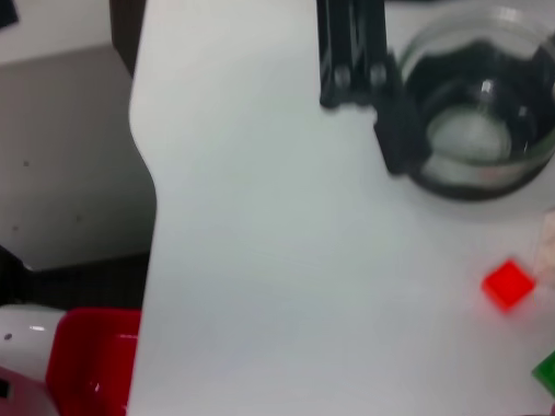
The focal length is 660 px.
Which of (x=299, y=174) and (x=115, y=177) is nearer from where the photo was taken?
(x=299, y=174)

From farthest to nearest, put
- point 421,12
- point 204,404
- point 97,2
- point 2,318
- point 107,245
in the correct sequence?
point 107,245, point 2,318, point 97,2, point 421,12, point 204,404

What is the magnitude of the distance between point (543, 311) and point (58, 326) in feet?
2.051

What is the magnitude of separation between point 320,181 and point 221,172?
0.053 metres

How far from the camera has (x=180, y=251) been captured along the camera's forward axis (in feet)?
1.111

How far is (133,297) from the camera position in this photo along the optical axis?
3.675 feet

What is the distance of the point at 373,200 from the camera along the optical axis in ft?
1.093

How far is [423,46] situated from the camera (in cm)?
34.1

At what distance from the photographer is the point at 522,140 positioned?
32.9cm

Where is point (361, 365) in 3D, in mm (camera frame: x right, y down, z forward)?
(38, 72, 304)

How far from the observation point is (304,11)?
1.253 ft

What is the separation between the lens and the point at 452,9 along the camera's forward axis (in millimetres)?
366

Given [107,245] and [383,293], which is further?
[107,245]

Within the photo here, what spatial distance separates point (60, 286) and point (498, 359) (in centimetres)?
97.4

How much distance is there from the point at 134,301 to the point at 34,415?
43.1 centimetres

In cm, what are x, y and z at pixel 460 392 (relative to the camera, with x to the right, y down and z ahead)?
(8.0, 8.1, 29.3)

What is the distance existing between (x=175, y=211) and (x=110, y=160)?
0.517 meters

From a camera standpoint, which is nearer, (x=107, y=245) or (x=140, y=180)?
(x=140, y=180)

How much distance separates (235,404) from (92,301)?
2.879 feet

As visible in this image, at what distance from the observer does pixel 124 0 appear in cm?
70.0

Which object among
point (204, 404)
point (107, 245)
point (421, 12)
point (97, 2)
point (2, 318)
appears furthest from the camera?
point (107, 245)

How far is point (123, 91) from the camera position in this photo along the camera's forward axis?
71.3 centimetres

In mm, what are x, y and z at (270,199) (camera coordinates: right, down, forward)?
(-3, -4, 342)
